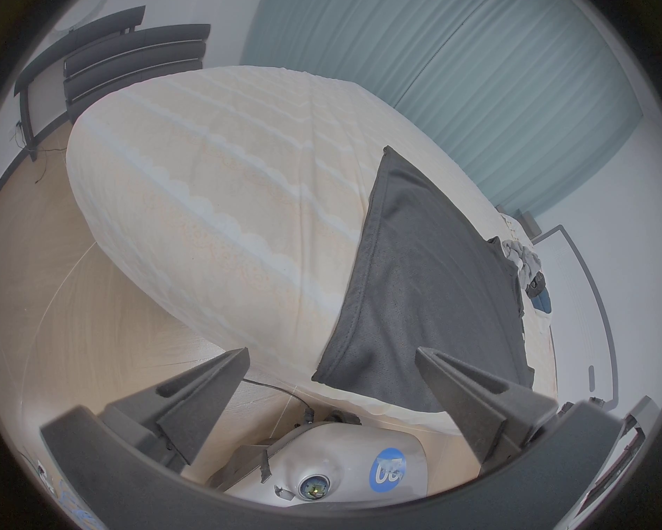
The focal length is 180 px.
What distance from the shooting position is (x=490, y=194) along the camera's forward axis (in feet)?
4.23

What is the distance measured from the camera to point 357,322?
0.14 meters

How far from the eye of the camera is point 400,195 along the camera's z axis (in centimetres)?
26.0

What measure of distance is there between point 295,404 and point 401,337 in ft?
1.50

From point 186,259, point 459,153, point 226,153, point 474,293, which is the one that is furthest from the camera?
point 459,153

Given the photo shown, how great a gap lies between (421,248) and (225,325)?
233 mm

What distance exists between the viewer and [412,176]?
12.49 inches

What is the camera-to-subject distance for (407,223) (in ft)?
0.76

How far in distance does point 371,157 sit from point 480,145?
1580 millimetres

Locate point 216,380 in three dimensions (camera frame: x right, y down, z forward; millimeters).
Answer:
(-49, 50, 62)

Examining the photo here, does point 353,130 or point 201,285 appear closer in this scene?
point 201,285

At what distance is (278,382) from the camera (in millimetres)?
438

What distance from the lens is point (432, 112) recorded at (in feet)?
3.41

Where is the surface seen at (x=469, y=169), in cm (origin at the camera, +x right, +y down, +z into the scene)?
(120.5, -83.0, 122.3)

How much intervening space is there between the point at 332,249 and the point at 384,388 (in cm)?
13.2

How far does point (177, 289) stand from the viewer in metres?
0.12

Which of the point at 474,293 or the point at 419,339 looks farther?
the point at 474,293

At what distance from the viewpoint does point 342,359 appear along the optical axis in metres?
0.13

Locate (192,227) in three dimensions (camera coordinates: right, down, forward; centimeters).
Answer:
(-10.3, -2.8, 11.4)

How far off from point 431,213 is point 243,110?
340 mm

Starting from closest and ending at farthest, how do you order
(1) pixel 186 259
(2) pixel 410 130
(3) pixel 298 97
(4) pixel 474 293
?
(1) pixel 186 259 < (4) pixel 474 293 < (3) pixel 298 97 < (2) pixel 410 130

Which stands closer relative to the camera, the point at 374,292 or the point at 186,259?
the point at 186,259
